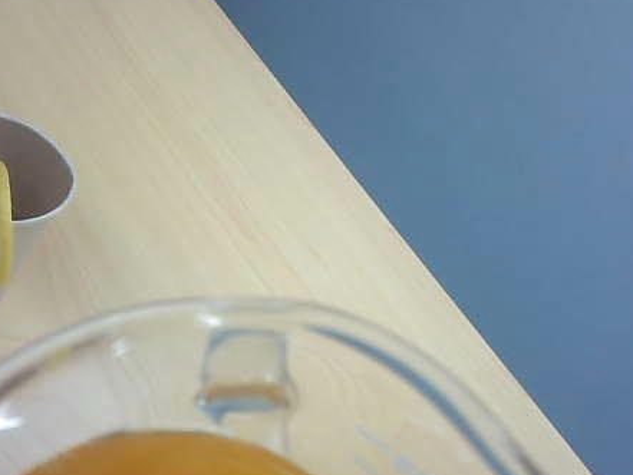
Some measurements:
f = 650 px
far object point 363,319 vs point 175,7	point 175,7
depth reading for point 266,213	56.5 centimeters
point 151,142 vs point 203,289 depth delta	7.8 centimeters
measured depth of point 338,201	64.2 centimeters
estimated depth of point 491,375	58.8 centimeters
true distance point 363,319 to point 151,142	22.9 centimeters
